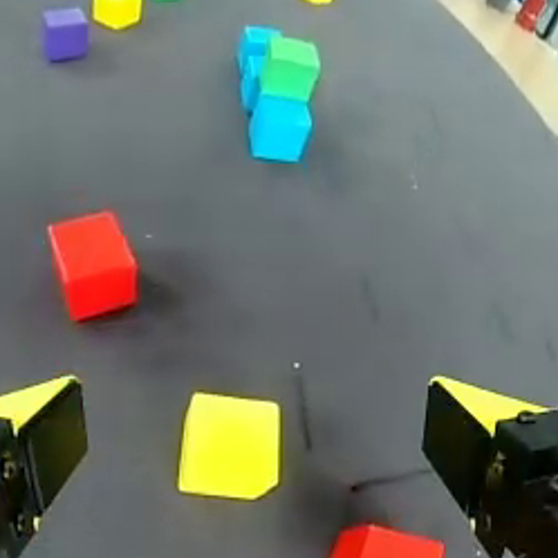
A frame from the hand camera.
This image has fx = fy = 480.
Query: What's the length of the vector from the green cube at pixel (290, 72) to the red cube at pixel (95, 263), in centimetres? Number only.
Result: 16.0
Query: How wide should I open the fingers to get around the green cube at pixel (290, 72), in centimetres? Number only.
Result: 3.1
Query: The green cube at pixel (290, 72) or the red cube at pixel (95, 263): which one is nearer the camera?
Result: red cube
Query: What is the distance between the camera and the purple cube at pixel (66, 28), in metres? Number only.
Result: 0.299
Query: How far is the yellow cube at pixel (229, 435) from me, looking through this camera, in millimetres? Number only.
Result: 142
